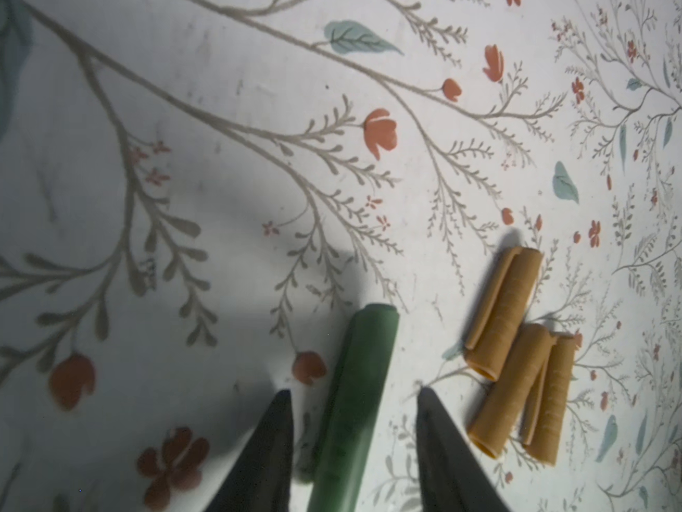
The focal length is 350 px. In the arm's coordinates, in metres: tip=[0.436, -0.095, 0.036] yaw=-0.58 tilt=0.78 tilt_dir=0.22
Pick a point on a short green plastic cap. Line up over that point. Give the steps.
Short green plastic cap: pixel (366, 345)
Where the gripper would land: (352, 406)
Offset right in the image ≈ 0.006 m
Offset up in the image ≈ 0.014 m
Image right, in the arm's axes = (cos(yaw), sin(yaw)) = (cos(-0.58), sin(-0.58)) = (0.836, -0.548)
Image up, in the arm's axes = (-sin(yaw), cos(yaw)) = (0.548, 0.836)
Move = offset right × image right + offset up × image up = 0.006 × (0.836, -0.548) + 0.014 × (0.548, 0.836) = (0.013, 0.008) m
New position = tip + move = (0.436, -0.095) + (0.013, 0.008) = (0.449, -0.087) m
Length of the move = √(0.013² + 0.008²) = 0.015 m
Lined up to begin with (within 0.02 m)? 0.015 < 0.02, so yes
